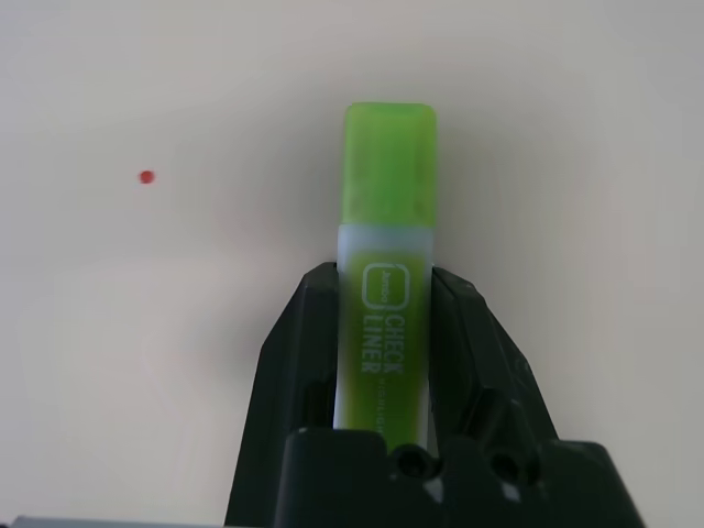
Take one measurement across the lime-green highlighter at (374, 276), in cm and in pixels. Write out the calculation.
Real span ~ 2.2 cm
Opposite edges: (339, 275), (429, 278)
Apparent span = sqrt((429 - 339)**2 + (278 - 275)**2) = 90 px
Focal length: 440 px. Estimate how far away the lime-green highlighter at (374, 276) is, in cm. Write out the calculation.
Depth = focal length * real span / apparent span = 440 * 2.2 / 90 = 10.8 cm
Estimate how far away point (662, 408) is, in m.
0.109
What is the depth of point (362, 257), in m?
0.107
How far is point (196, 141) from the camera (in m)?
0.128
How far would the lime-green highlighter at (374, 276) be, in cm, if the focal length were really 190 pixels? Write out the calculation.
Depth = focal length * real span / apparent span = 190 * 2.2 / 90 = 4.6 cm
